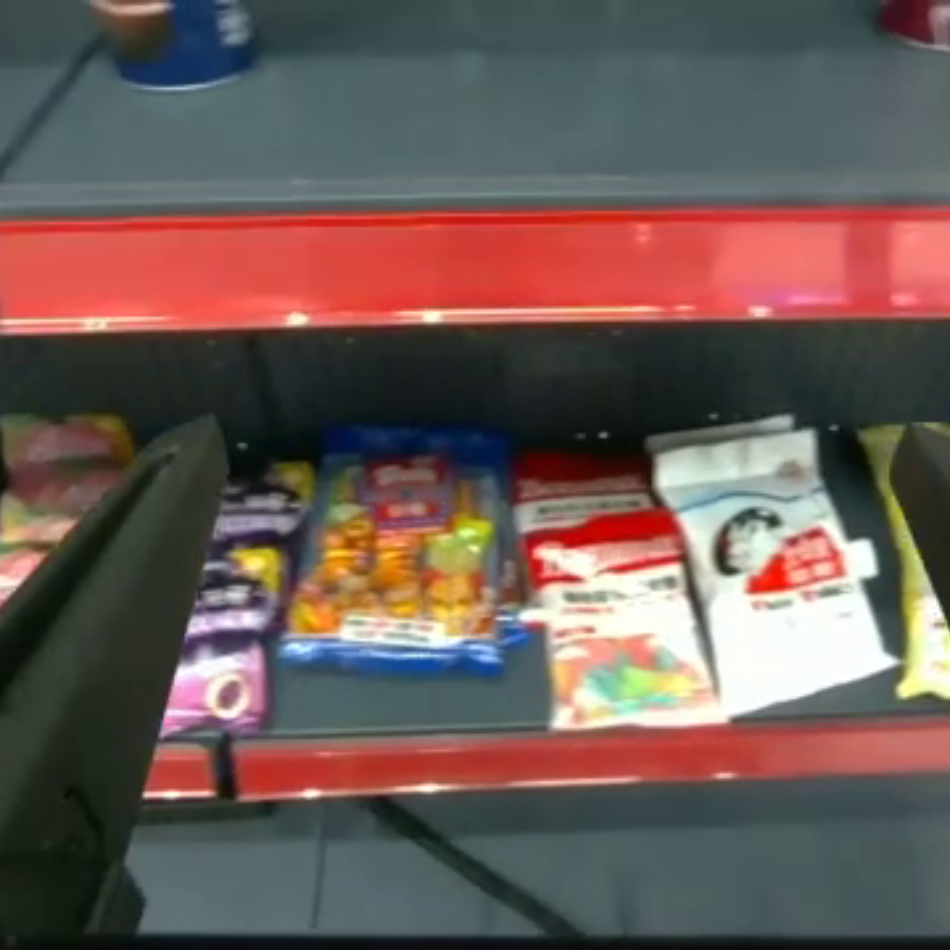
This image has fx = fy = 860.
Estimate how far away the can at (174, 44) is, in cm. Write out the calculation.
Actual size: about 6.2 cm
Edges: (109, 44), (254, 44)
Size in pixels = 254 - 109 = 145 px
Depth = focal length * actual size / size in pixels = 860 * 6.2 / 145 = 36.8 cm
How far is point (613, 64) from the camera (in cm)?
39.4
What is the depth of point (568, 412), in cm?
76.9
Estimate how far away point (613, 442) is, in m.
0.79
